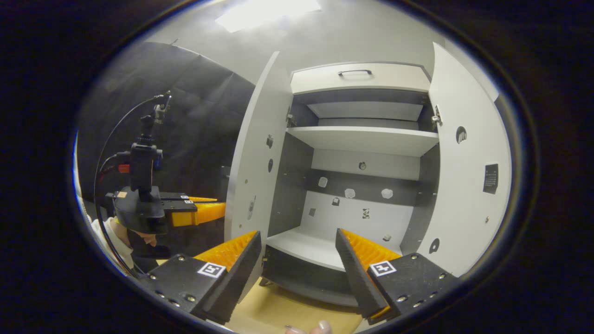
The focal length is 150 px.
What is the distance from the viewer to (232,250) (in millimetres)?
96

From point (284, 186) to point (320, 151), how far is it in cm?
28.3

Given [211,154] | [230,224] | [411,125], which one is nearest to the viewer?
[230,224]

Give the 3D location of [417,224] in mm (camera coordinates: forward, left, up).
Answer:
(335, -387, -200)

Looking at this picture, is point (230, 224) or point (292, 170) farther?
point (292, 170)

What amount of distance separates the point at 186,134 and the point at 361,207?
963 millimetres

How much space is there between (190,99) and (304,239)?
1.00 metres

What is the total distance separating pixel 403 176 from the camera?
48.3 cm

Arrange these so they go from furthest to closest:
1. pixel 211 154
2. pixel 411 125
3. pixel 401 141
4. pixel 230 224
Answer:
pixel 211 154 > pixel 411 125 > pixel 401 141 > pixel 230 224

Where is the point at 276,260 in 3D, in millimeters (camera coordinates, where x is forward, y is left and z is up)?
(476, 89, -403)

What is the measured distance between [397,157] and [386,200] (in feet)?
0.68

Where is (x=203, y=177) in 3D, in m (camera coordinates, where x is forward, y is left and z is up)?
(0.730, 0.552, -0.047)

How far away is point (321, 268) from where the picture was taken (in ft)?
1.45

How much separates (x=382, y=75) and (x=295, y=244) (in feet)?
2.34

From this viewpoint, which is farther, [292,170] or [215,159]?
[215,159]

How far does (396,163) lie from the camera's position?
50.6 centimetres

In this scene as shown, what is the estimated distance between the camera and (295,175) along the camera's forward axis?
0.60m

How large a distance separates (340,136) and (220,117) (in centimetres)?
74.3

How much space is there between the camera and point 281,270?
0.47 meters

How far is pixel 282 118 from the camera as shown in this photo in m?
0.42

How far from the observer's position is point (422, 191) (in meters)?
0.37

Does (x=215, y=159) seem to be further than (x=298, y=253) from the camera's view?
Yes

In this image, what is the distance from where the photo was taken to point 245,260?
91 mm
